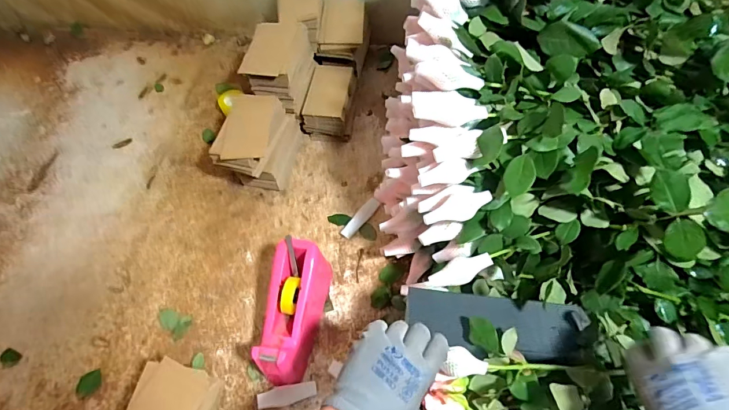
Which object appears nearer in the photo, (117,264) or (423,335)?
(423,335)

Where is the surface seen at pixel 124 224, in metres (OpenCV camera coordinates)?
(-0.458, 0.037, 0.774)

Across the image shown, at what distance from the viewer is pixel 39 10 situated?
43.38 inches

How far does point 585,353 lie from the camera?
0.446 metres

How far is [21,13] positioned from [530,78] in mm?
1358

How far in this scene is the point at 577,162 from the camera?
43.9 cm

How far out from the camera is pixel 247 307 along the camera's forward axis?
26.94 inches

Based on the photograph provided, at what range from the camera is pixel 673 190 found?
1.327 ft

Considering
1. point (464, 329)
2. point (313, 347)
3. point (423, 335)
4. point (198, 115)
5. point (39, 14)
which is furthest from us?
point (39, 14)

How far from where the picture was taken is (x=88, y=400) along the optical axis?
615mm

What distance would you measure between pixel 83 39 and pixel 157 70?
0.288m

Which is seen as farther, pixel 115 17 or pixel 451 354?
pixel 115 17

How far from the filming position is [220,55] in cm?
100.6

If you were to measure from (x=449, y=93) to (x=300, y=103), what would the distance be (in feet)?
1.246

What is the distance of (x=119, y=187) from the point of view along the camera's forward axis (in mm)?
817

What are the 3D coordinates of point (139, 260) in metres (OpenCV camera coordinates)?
(-0.406, 0.100, 0.735)

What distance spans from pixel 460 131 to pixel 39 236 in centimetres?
80.2

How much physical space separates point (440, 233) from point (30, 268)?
0.738m

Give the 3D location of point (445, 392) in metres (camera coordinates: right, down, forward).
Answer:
(0.093, 0.214, 0.461)

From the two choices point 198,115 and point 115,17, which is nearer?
point 198,115

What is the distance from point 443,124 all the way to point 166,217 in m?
0.574

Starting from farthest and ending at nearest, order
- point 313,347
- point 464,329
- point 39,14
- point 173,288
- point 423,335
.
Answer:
point 39,14, point 173,288, point 313,347, point 464,329, point 423,335

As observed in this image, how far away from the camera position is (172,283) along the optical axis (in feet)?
2.330
